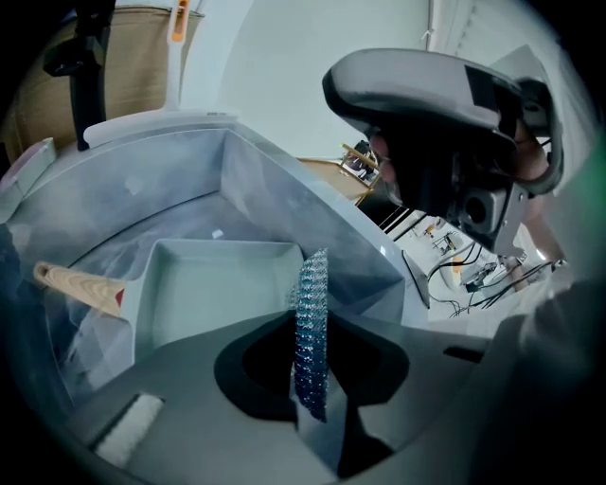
Prompt: The pan at (219, 285) closer than 13 in to the lens? (Y/N)
Response: Y

Prompt: Which is at less depth: point (306, 277) or point (345, 134)?
Response: Point (306, 277)

Prompt: What's the z-distance of the scrubber at (311, 332) from the camera? A rough figure will do.
Response: 3 in

Prompt: Find the distance between point (418, 270) and the camera. A rough figure will do.
Response: 7 in

Prompt: Please tell me the depth of point (289, 220) as seen from the camera. A rough figure will do.
Response: 8 in

